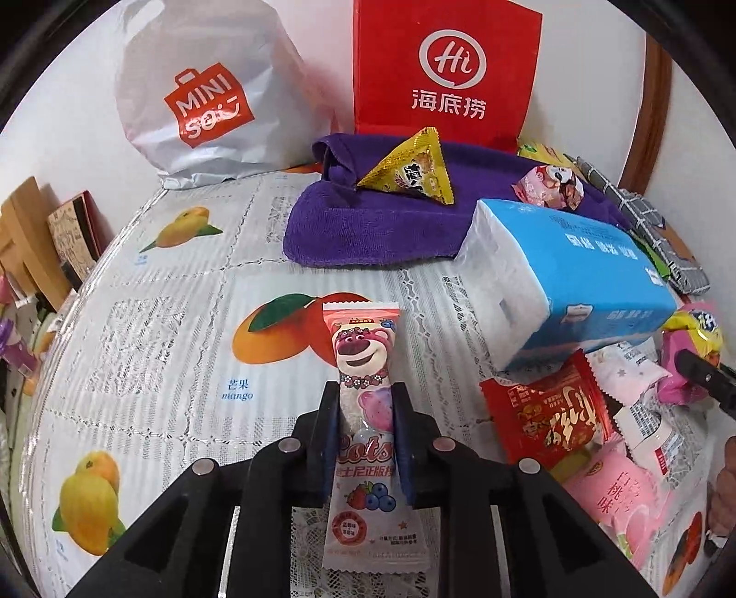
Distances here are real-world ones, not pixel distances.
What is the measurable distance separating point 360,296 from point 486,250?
3.06 inches

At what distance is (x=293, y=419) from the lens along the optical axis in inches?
4.65

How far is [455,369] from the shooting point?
0.137 meters

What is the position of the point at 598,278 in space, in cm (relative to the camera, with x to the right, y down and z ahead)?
(11.6, -2.1, 10.2)

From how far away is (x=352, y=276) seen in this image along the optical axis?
17.7cm

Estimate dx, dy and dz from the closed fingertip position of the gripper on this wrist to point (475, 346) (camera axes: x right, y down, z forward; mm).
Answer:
(62, -20, 16)

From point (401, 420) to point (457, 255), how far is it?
13.1cm

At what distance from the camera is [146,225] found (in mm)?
228

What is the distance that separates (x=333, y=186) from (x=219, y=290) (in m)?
0.109

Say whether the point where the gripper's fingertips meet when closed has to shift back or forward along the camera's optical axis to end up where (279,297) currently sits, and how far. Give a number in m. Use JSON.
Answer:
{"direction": "forward", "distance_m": 0.033}

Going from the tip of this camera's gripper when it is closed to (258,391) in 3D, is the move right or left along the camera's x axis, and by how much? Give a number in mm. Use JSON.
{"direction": "left", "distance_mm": 50}

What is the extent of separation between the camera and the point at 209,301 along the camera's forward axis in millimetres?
161

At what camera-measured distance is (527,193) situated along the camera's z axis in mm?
252

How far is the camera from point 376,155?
0.973ft

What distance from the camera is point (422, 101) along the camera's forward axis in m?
0.259

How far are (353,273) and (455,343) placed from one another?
0.253 feet

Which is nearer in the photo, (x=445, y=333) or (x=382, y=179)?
(x=445, y=333)

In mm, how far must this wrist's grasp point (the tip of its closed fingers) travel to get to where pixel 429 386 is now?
32

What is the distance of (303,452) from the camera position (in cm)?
7.3

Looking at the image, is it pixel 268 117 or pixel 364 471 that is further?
pixel 268 117

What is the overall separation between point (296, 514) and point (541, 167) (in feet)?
1.217

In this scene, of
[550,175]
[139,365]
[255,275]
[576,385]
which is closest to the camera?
[576,385]

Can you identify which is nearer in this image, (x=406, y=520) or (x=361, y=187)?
(x=406, y=520)

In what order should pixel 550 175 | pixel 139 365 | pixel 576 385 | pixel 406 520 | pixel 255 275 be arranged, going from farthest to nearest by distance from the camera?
1. pixel 550 175
2. pixel 255 275
3. pixel 139 365
4. pixel 576 385
5. pixel 406 520

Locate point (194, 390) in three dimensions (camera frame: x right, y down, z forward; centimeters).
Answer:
(-8.6, 3.6, 12.2)

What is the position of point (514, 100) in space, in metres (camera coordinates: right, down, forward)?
(0.194, -0.281, 0.240)

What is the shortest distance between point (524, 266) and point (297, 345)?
117 millimetres
